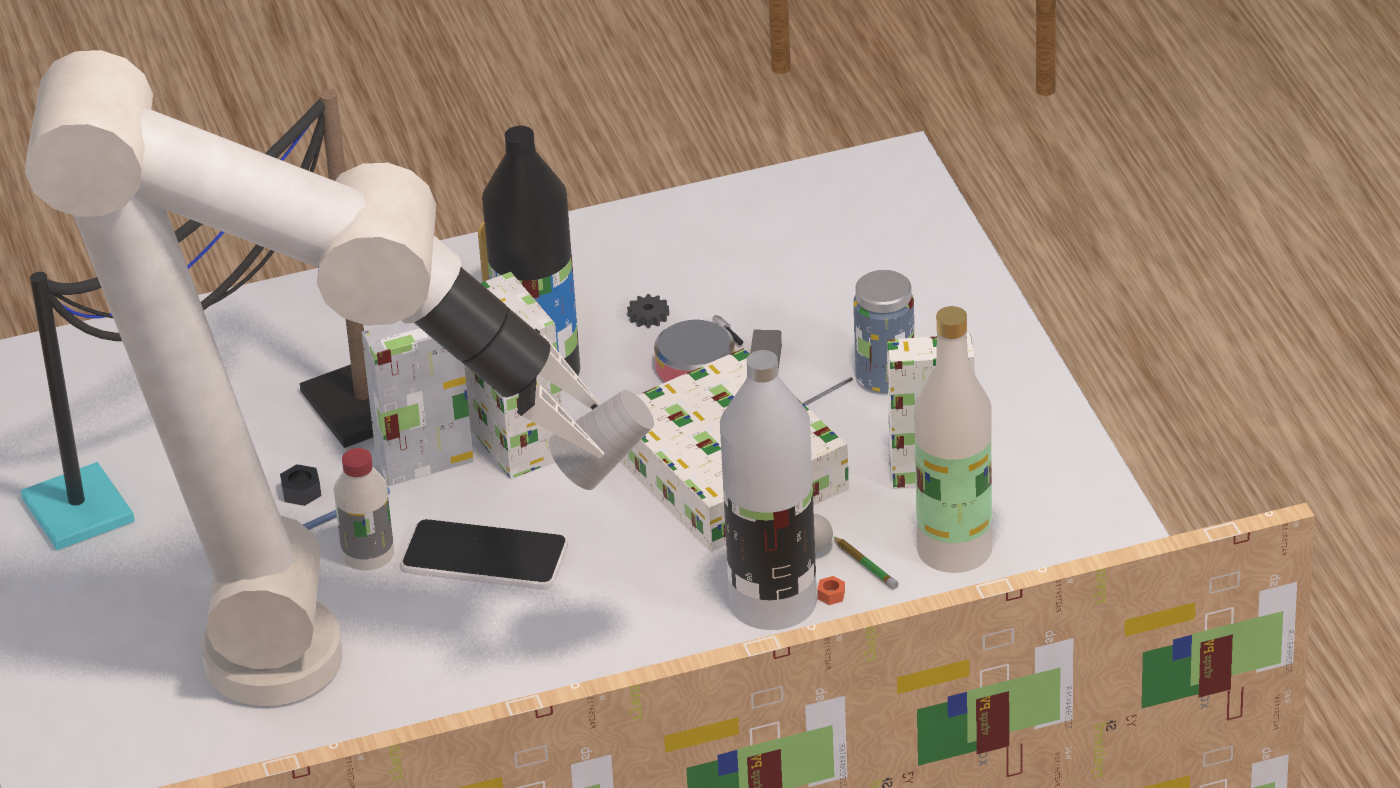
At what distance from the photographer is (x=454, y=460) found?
15.962 feet

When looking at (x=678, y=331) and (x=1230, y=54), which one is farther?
(x=1230, y=54)

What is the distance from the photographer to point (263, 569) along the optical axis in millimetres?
4528

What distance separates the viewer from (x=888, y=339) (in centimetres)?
488.1

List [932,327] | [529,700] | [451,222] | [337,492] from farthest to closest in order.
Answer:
[451,222], [932,327], [337,492], [529,700]

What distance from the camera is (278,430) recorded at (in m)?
4.93

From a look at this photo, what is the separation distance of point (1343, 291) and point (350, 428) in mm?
1805

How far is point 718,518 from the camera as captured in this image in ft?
15.52

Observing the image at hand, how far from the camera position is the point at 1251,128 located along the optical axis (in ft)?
21.36

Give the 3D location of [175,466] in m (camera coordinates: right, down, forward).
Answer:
(-0.499, 0.069, 4.456)

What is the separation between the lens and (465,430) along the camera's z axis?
15.900 feet

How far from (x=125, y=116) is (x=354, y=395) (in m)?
0.80

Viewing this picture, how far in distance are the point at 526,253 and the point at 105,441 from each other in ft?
1.63

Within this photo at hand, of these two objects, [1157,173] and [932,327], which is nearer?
[932,327]

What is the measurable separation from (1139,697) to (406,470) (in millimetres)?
869

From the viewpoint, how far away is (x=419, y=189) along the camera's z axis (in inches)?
171.62

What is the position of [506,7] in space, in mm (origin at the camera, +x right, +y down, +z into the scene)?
(-282, -563, 6817)

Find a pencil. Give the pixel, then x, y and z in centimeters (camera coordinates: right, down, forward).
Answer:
(867, 563), at (16.9, 17.1, 471.4)
